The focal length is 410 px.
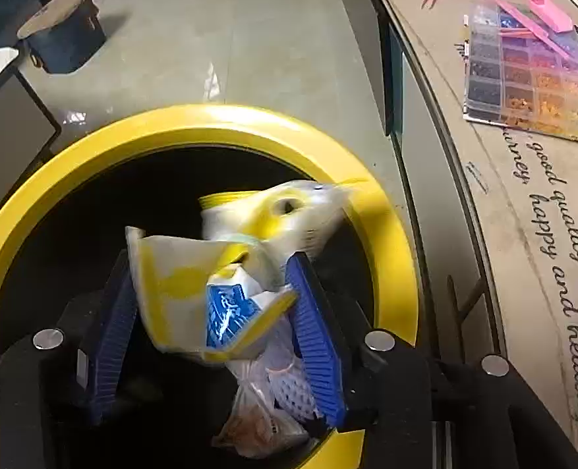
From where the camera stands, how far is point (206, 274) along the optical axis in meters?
0.125

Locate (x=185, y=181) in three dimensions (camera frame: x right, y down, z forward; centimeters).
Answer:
(-7.4, -3.8, 28.3)

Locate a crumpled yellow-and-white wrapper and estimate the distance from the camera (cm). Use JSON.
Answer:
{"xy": [190, 290], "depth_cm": 12.3}

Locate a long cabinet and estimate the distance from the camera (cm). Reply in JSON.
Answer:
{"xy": [546, 231], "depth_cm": 25.1}

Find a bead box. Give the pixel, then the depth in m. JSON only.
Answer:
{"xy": [533, 80], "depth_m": 0.292}

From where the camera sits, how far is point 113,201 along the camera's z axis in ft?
0.913

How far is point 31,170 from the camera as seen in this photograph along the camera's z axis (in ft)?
2.669

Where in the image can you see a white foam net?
(294, 386)

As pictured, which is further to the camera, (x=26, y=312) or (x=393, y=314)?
(x=26, y=312)

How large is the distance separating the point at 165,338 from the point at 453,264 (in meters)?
0.301

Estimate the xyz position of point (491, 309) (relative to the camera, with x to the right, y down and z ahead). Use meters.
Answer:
(0.136, 0.054, 0.244)

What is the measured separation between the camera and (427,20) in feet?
1.295

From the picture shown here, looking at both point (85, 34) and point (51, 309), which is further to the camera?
point (85, 34)

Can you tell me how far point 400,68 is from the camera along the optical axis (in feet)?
1.602

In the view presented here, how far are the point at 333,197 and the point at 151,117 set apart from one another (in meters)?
0.170

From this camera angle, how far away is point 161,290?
0.119 metres

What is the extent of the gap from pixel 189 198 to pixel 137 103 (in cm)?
98.9

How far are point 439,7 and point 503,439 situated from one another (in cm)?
47.5

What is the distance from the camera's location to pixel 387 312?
0.175 meters

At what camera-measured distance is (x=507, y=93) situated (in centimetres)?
29.1

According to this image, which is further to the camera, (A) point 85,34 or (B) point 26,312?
(A) point 85,34
